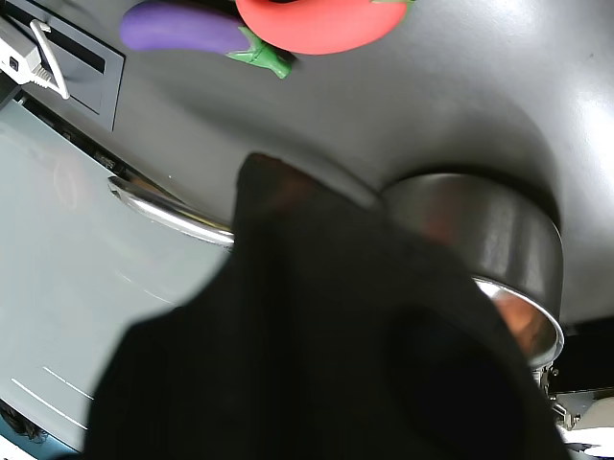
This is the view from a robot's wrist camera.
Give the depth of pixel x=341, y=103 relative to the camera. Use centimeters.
29.6
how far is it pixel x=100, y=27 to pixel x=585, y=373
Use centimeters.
63.0
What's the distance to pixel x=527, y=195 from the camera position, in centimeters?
29.0
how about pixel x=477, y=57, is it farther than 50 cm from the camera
no
